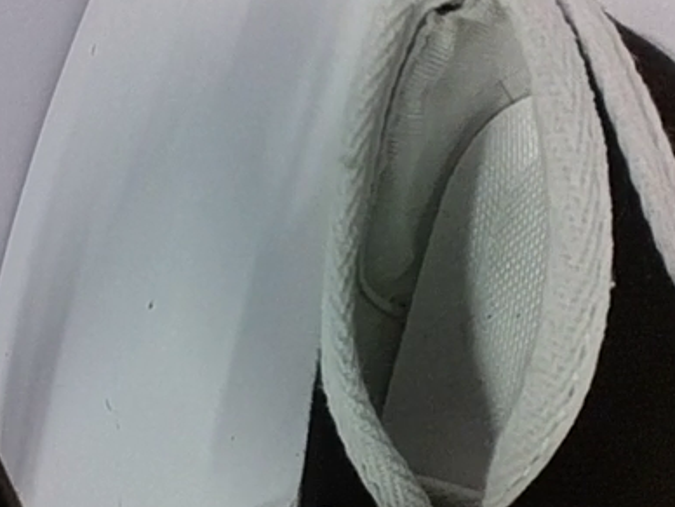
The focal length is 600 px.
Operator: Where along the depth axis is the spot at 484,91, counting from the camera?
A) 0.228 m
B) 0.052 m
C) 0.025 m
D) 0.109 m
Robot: D
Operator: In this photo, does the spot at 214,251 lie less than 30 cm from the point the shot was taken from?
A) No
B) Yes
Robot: B
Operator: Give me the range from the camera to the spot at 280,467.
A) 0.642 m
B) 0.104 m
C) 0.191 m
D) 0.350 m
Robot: C
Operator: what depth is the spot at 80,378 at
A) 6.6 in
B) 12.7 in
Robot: B
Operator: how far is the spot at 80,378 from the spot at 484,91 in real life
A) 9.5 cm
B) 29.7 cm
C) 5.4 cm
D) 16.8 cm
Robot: B
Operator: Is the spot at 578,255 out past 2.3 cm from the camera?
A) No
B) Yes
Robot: B
